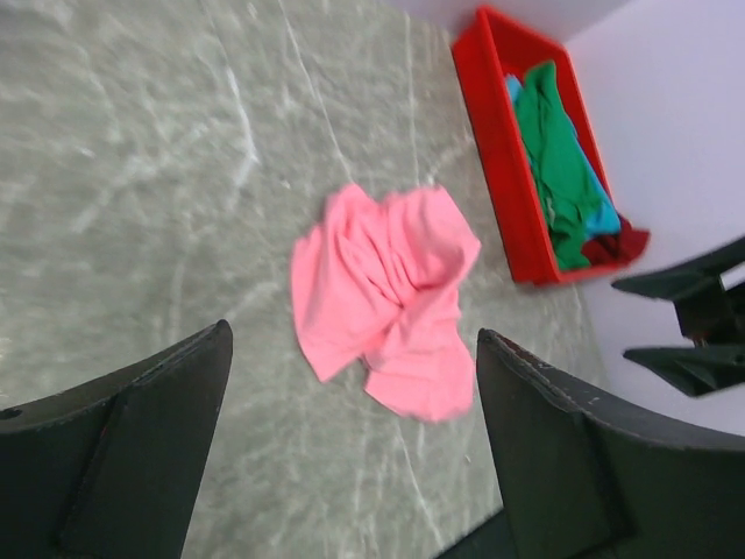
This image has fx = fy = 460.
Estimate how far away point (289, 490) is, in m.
0.395
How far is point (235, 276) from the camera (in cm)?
40.9
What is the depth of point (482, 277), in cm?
64.8
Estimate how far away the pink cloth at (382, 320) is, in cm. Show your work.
Real span ~ 22.0 cm
Edge pixels: (379, 401), (387, 196)
Span in pixels = sqrt((387 - 379)**2 + (401 - 196)**2) = 205 px
Depth = focal length * real span / span in pixels = 460 * 22.0 / 205 = 49.4 cm
